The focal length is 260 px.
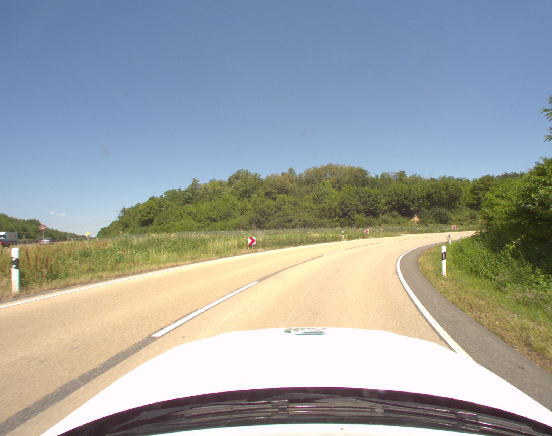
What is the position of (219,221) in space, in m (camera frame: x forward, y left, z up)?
(71.15, 14.57, -1.07)

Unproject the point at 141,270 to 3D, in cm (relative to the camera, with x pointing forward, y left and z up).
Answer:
(935, 453, -180)

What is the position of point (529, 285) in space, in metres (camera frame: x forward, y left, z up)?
(5.60, -6.08, -1.59)

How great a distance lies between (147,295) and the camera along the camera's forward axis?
19.3ft

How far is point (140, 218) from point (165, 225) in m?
14.3

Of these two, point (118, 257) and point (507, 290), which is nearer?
point (507, 290)

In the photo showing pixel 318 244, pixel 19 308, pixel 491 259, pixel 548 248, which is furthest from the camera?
pixel 318 244

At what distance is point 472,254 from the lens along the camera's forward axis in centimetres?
1074

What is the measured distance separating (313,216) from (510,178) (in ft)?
173

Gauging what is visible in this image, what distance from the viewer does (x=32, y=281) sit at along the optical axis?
7.17 m

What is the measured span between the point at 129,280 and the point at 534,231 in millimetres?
12604

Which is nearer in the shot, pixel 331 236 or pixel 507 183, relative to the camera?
pixel 507 183

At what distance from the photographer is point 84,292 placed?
636 cm

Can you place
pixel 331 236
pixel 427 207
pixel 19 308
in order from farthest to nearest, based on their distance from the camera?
pixel 427 207
pixel 331 236
pixel 19 308

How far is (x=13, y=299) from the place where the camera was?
229 inches

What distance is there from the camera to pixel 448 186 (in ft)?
202

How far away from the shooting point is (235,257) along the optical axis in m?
13.4

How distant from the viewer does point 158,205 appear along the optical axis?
83621 mm

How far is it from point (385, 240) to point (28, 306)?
25.8 meters

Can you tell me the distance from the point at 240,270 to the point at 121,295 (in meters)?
3.92

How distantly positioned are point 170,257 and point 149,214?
75.6 meters

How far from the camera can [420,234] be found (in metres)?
34.7

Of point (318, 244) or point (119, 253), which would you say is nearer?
point (119, 253)
